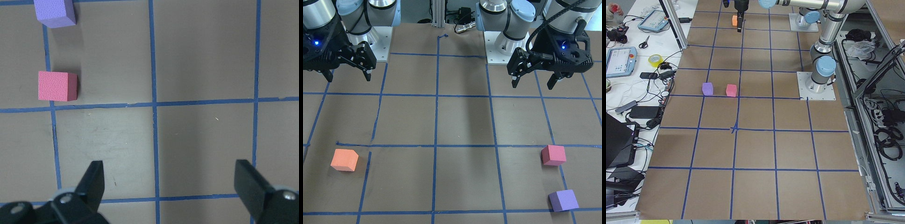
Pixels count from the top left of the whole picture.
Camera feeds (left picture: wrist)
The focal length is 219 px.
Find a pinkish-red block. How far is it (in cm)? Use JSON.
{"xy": [57, 86], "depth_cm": 44.8}
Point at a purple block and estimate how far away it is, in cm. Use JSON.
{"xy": [53, 11], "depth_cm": 42.5}
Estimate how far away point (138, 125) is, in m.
0.52
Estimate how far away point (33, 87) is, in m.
0.51
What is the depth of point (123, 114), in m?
0.52
